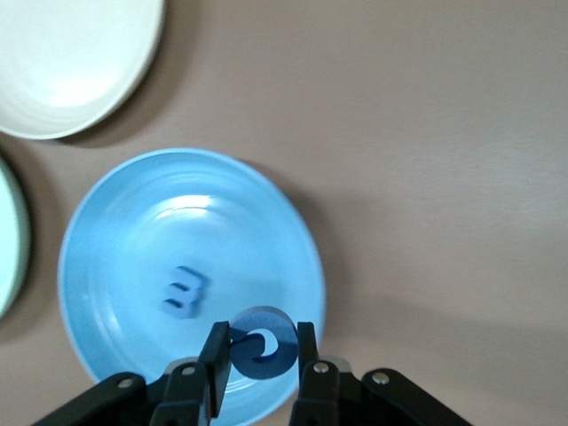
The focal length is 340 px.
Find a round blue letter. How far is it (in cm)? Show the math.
Position in the image: (260, 344)
Edges: (262, 306), (265, 379)
Size in the image = sqrt((265 - 262)^2 + (379 - 306)^2) = 73 px
True size ≈ 3.0 cm
Depth = focal length * true size / size in the image = 340 * 3.0 / 73 = 14.0 cm
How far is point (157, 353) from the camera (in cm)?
26.7
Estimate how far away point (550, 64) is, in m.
0.21
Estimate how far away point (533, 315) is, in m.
0.21
